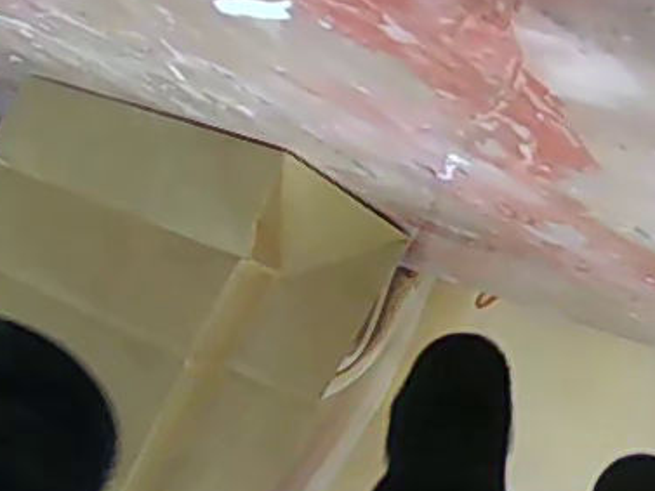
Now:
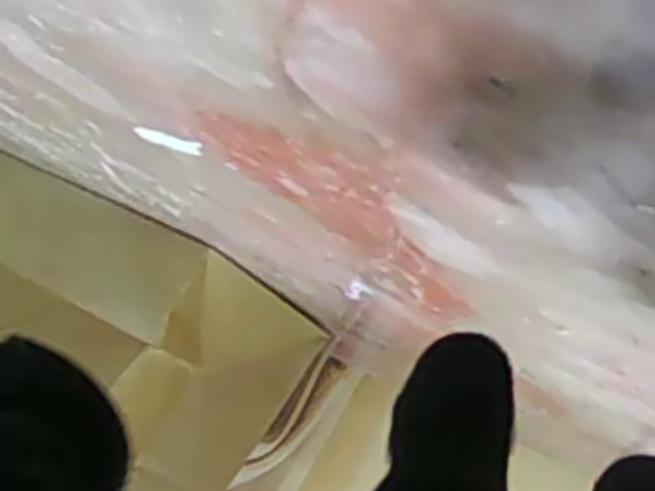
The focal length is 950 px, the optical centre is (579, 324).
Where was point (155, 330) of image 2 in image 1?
[243, 240]
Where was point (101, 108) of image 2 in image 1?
out of view
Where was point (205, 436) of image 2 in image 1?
[294, 342]
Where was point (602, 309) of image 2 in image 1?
out of view
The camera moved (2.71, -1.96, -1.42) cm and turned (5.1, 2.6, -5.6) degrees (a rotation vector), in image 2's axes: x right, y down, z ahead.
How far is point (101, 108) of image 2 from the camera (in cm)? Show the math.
Match in image 1: out of view, so can't triangulate
Depth by eye ≈ 28.4 cm
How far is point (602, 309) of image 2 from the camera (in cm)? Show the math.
Match in image 1: out of view, so can't triangulate
Depth by eye ≈ 21.5 cm
